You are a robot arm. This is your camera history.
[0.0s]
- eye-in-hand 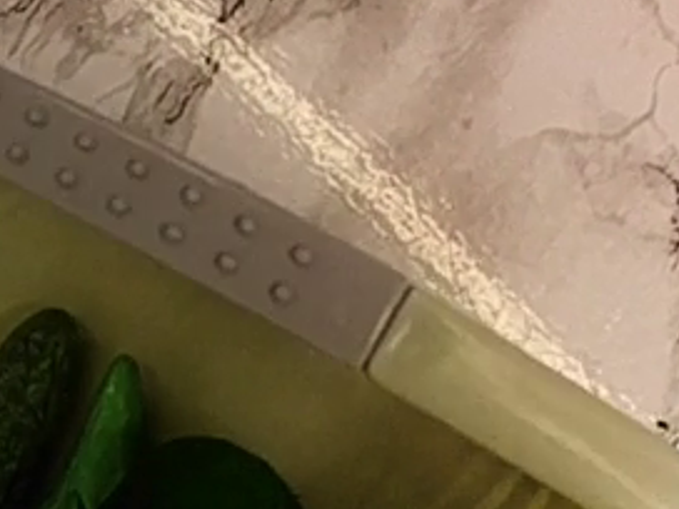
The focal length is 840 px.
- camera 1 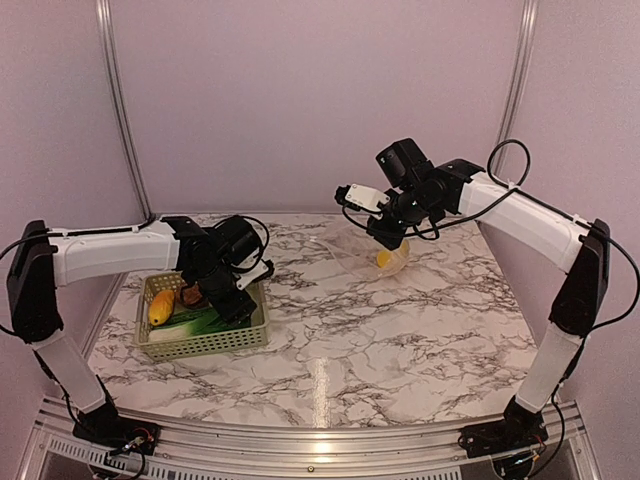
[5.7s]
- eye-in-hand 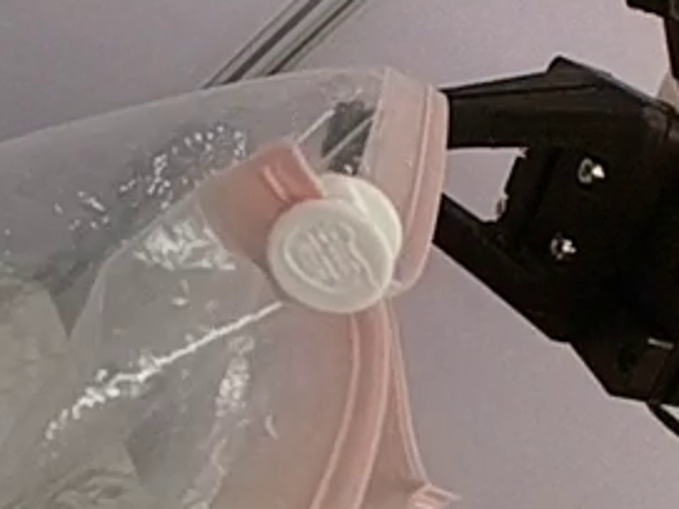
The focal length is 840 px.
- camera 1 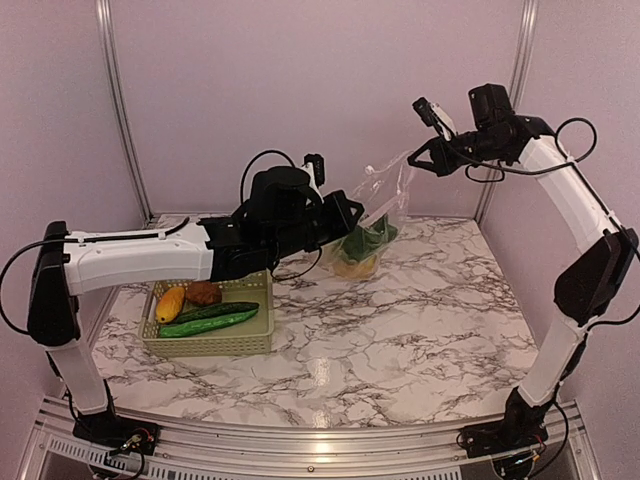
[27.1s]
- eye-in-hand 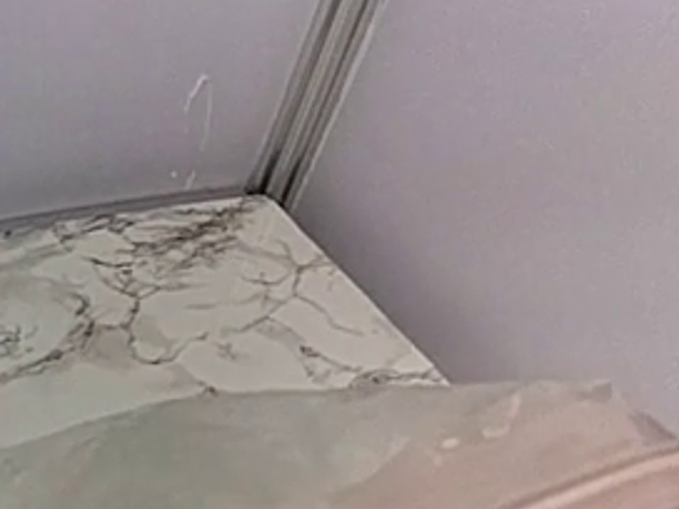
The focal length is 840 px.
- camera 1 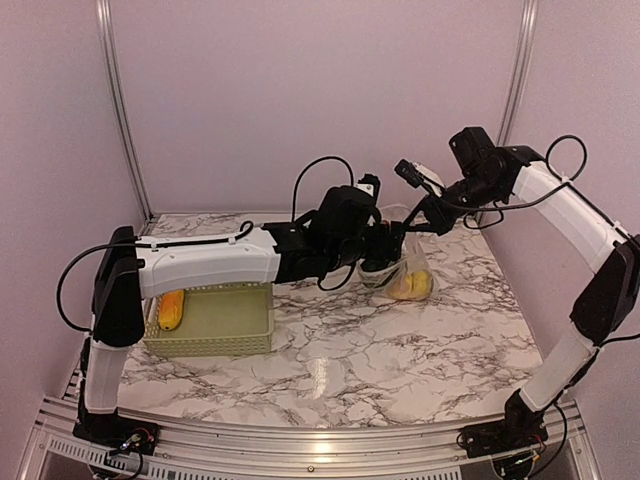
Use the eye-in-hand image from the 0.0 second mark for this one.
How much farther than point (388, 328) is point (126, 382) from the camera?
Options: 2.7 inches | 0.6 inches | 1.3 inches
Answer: 2.7 inches
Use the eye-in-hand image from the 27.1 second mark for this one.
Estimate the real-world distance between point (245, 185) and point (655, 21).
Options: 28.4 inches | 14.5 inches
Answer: 14.5 inches
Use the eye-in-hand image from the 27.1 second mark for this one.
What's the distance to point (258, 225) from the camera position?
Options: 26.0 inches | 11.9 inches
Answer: 26.0 inches
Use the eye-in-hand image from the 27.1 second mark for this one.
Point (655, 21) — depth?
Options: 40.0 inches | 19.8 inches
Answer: 19.8 inches
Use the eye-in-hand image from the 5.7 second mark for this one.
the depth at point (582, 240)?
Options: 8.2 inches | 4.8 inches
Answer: 8.2 inches
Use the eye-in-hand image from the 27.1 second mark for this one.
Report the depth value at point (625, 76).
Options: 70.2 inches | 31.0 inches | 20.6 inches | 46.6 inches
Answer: 20.6 inches
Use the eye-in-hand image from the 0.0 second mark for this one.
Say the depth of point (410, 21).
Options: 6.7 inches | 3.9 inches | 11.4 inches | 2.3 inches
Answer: 6.7 inches
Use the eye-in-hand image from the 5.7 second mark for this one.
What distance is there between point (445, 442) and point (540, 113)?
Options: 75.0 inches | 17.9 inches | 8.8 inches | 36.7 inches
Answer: 17.9 inches
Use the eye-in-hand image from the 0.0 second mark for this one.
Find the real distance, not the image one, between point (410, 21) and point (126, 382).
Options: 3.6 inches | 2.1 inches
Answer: 3.6 inches
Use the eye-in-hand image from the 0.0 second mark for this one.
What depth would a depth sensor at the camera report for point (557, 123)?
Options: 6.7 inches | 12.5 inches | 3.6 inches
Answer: 6.7 inches
